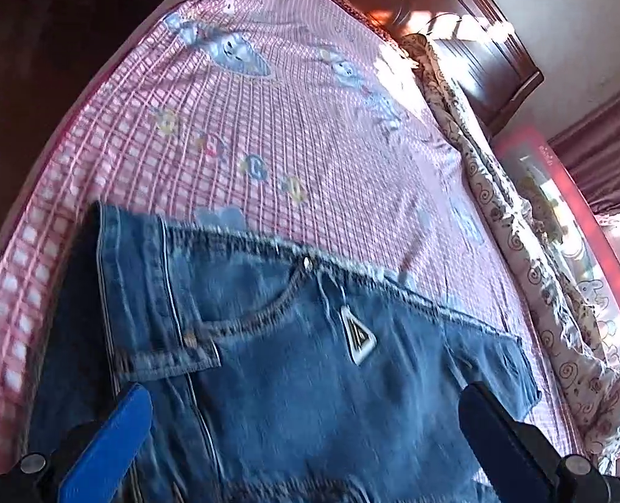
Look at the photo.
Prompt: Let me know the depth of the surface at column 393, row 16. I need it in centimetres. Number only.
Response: 146

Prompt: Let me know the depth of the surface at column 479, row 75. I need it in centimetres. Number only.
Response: 175

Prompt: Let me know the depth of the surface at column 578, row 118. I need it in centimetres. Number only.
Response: 205

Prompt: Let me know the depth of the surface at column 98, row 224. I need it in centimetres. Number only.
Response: 19

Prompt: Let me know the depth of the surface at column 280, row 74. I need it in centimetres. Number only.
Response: 57

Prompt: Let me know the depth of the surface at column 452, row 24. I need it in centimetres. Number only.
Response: 152

